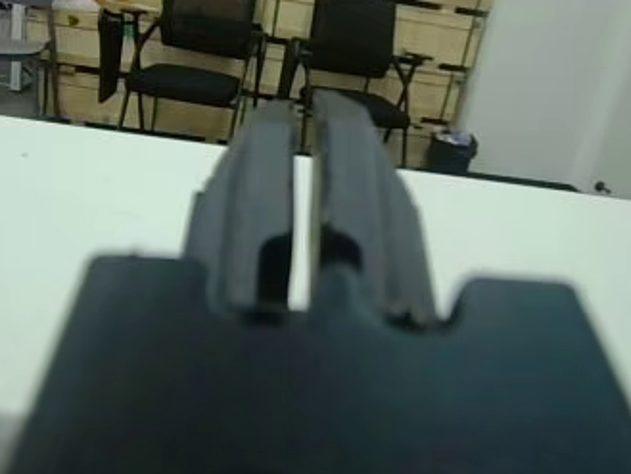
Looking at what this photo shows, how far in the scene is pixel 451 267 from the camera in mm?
474

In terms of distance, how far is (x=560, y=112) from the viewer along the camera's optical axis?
2849 mm

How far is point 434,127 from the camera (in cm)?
301.5

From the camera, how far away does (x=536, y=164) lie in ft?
9.709

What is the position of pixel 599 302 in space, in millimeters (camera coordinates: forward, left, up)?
(466, -224, -50)

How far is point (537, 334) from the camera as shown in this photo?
6.3 centimetres

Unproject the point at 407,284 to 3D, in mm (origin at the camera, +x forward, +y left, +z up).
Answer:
(75, -12, -6)

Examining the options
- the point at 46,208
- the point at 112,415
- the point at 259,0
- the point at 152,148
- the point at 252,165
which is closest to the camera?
the point at 112,415

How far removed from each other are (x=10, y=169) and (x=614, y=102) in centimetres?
288.8

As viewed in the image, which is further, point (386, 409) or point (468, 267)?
point (468, 267)

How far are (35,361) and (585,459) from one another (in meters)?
0.292

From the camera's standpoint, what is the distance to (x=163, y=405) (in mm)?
53

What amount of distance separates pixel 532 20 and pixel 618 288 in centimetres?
253.0

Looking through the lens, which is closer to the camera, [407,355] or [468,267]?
[407,355]

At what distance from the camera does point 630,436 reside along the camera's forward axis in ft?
0.183

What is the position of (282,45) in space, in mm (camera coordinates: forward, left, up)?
(2711, 161, 951)

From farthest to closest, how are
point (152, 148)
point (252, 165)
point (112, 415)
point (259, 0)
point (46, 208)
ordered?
point (259, 0)
point (152, 148)
point (46, 208)
point (252, 165)
point (112, 415)

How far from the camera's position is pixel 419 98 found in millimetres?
2935

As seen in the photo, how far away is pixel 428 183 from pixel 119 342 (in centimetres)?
62.6

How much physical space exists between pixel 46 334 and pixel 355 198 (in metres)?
0.278

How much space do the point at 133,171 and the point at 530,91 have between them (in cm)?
264.9

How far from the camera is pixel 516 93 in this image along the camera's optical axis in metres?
2.788

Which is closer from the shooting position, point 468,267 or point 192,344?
point 192,344
